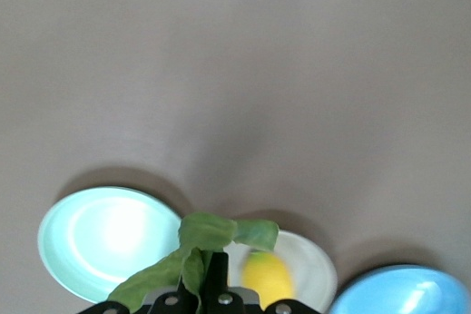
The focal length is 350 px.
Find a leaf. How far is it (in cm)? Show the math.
Position in the image: (259, 234)
Opposite edges: (253, 247), (258, 220)
Apparent span = sqrt((258 - 253)**2 + (247 - 220)**2) = 27 px
Actual span ~ 1.5 cm
Distance = focal length * actual span / apparent span = 350 * 1.5 / 27 = 19.4 cm
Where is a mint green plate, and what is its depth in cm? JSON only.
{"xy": [103, 234], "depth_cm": 42.6}
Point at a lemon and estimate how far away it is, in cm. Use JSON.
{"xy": [267, 276], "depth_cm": 41.0}
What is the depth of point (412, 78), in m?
0.35
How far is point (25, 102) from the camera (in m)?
0.37
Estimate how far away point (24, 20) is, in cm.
33.2
